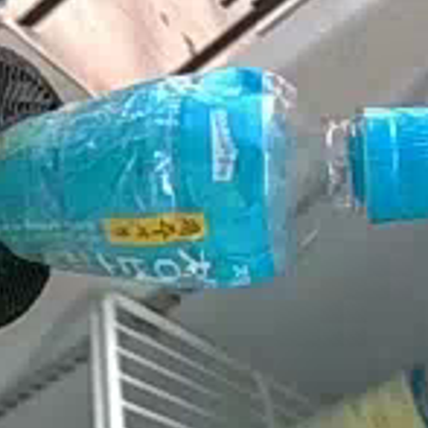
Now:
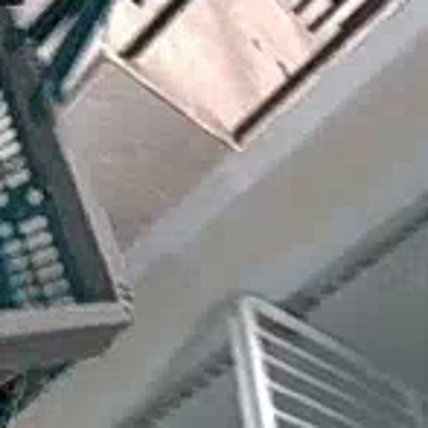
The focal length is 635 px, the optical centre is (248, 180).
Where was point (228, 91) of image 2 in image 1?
[129, 66]
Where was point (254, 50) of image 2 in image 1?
[161, 25]
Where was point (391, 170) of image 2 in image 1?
hidden
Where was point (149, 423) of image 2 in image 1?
[12, 405]
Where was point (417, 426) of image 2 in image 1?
[265, 413]
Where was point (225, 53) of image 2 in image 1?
[131, 25]
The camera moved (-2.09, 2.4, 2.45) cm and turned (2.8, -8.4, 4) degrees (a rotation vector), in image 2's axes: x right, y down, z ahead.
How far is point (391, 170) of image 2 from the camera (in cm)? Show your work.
In image 1: hidden, so can't triangulate
Depth by eye ≈ 33.2 cm
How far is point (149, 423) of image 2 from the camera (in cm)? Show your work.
In image 1: (12, 405)
Lens distortion: small
With the camera's turn undone = (12, 405) rotated by (-2.8, 8.4, -4) degrees = (126, 443)
Parallax in x = 126 − 149 = -23 px
Pixels from centre = 126 − 248 = -122 px
Depth = (focal length × move right − pixels from centre × move ahead) / parallax = (635 × (-2.09) − (-122) × 2.45) / (-23) = (-1327.15 − (-298.9)) / (-23) = -1028.25 / (-23) = 44.7 cm
